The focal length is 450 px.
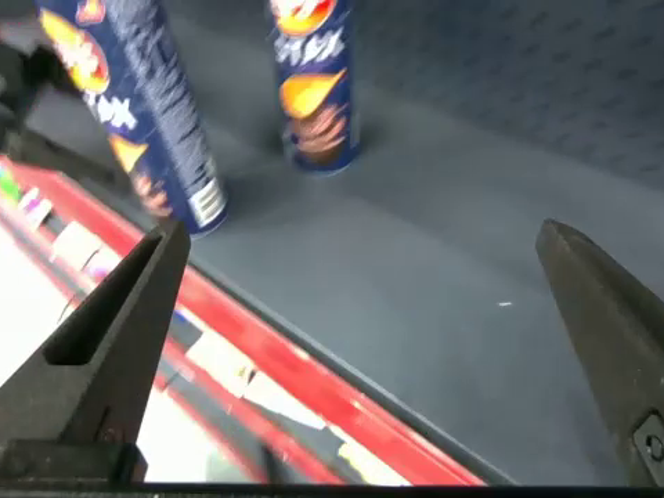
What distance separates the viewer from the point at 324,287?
338mm

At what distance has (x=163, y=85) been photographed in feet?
0.898

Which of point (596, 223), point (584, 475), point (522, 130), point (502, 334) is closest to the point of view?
point (584, 475)

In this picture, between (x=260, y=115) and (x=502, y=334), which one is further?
(x=260, y=115)

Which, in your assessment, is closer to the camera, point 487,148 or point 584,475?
point 584,475

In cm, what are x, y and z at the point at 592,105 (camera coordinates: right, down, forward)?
(21.7, -11.9, 38.2)

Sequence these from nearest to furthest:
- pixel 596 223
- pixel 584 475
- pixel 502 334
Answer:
pixel 584 475
pixel 502 334
pixel 596 223

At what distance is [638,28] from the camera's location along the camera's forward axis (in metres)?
0.329

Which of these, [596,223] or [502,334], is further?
[596,223]

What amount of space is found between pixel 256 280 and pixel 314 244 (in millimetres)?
55

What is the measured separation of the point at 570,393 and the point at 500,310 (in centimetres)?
6.6

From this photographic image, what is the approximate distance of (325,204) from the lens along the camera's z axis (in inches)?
15.52

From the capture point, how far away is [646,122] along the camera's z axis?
0.365 meters

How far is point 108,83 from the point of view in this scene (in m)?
0.259

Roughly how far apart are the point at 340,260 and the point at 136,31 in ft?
0.662

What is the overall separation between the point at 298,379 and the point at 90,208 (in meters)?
0.264

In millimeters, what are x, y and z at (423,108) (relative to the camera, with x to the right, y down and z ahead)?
(95, -146, 475)

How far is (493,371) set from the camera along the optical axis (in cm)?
29.0

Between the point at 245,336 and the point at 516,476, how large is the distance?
193 mm

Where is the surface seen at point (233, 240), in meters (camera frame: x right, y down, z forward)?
(-0.082, -0.007, 0.374)

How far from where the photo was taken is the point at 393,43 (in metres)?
0.458

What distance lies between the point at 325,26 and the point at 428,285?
194 mm

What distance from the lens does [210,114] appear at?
19.68 inches
